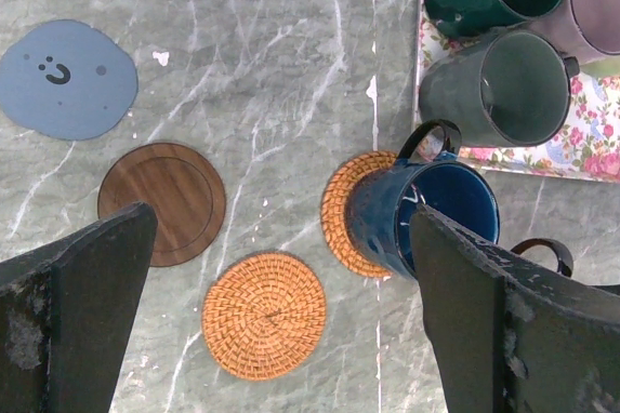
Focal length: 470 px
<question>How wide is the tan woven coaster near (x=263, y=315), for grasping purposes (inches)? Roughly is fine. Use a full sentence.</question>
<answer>The tan woven coaster near (x=263, y=315) is approximately 4 inches in width.</answer>
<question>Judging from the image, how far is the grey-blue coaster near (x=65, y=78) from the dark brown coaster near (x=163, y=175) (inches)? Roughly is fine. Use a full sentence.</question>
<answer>The dark brown coaster near (x=163, y=175) lies at a distance from the grey-blue coaster near (x=65, y=78) of about 4 inches.</answer>
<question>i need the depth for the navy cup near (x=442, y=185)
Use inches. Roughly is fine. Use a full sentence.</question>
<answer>The navy cup near (x=442, y=185) is at a depth of 14 inches.</answer>
